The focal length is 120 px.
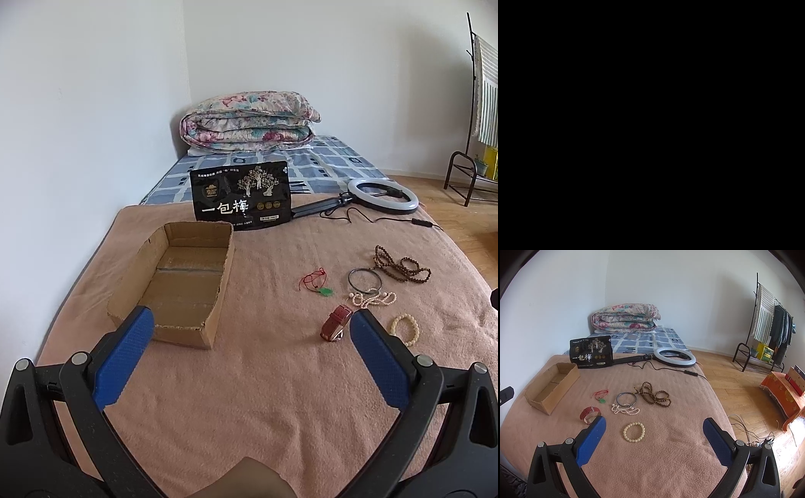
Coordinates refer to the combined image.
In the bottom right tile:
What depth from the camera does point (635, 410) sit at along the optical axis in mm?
354

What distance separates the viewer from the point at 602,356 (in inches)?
20.74

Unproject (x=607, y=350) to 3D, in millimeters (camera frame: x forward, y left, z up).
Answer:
(524, 223, 155)

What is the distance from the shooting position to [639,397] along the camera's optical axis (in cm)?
40.2

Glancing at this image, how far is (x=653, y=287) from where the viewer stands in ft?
4.001

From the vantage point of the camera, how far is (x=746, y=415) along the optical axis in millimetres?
743

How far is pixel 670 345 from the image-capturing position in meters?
0.920

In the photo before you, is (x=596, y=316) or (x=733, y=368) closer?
(x=596, y=316)

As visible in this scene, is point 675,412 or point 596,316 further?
point 596,316

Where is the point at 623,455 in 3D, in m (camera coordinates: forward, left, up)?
(0.237, 0.071, -0.176)

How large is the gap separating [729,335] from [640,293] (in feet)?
5.179

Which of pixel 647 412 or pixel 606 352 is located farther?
pixel 606 352

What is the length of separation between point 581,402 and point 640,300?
1.556 metres

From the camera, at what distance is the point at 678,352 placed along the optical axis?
76.5 centimetres

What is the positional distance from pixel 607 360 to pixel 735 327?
6.758 feet

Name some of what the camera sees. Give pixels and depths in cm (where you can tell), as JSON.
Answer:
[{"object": "clothes rack", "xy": [755, 304]}, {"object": "empty cardboard box", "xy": [551, 386]}, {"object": "green pendant", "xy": [601, 396], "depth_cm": 38.8}, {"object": "orange-covered stand", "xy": [784, 395]}, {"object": "cream bead bracelet", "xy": [633, 431]}, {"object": "dark bangle", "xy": [626, 399]}]

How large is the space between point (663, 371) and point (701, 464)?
1.393ft

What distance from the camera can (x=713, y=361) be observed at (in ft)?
5.013
